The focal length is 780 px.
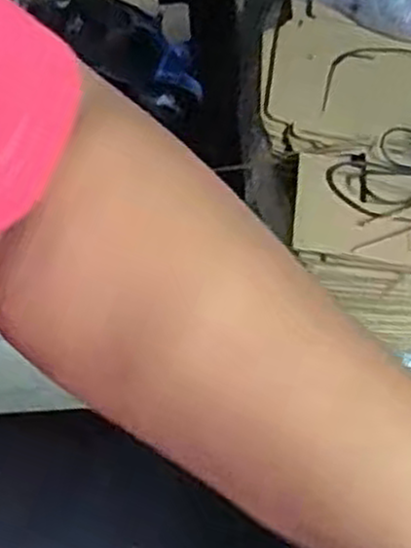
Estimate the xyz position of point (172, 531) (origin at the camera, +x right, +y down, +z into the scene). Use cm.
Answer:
(-1.5, 11.7, 35.5)

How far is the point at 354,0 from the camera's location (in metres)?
0.584

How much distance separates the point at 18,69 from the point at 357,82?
1.190ft

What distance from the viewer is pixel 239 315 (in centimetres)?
21.8

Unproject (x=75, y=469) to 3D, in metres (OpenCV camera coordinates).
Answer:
(-0.062, 0.093, 0.367)

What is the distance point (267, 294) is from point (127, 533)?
0.600ft

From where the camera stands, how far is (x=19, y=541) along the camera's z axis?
0.357 metres

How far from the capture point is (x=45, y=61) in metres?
0.243

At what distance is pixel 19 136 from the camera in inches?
8.95

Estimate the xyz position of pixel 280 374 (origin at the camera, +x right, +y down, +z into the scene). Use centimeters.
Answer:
(2.0, 2.7, 21.0)

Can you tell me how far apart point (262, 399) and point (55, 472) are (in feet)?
0.621

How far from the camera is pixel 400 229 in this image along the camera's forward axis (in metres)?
0.424

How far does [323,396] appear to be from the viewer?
0.680 feet

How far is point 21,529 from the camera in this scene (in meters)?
0.358

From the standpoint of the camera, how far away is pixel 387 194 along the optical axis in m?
0.443
